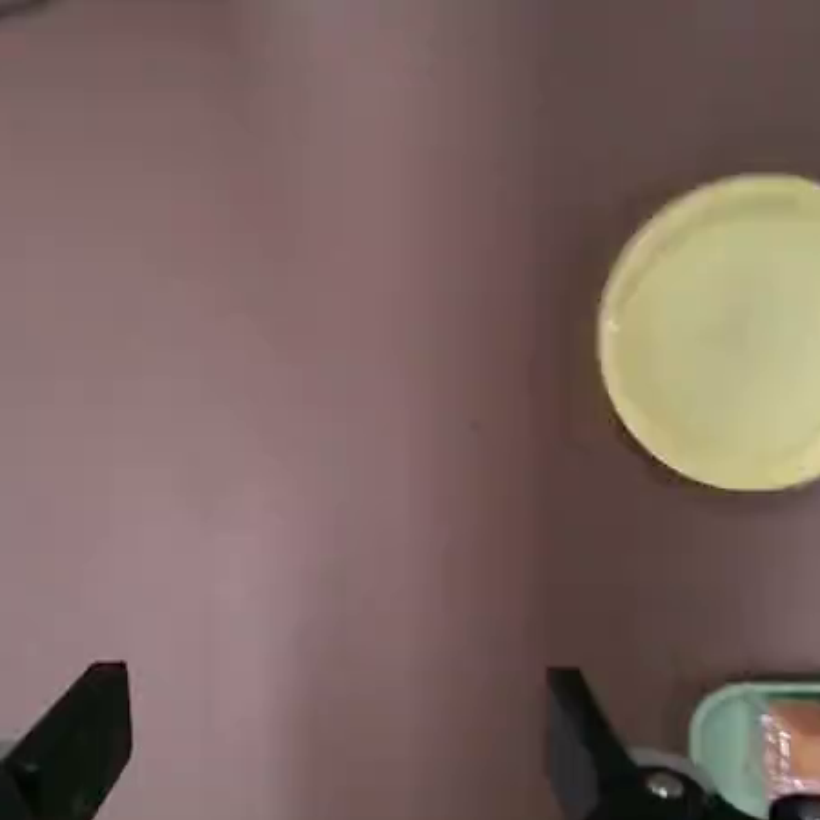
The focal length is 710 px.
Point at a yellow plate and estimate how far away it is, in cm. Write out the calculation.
Position in the image: (762, 317)
Endpoints: (758, 175), (758, 489)
Size in the image = 489 - 175 = 314 px
Real size ~ 18.8 cm
Depth = focal length * real size / size in the image = 710 * 18.8 / 314 = 42.5 cm
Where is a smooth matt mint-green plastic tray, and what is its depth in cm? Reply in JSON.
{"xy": [726, 724], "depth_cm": 45.8}
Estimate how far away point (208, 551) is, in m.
0.48
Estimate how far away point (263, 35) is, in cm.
44.7
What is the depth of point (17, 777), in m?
0.10
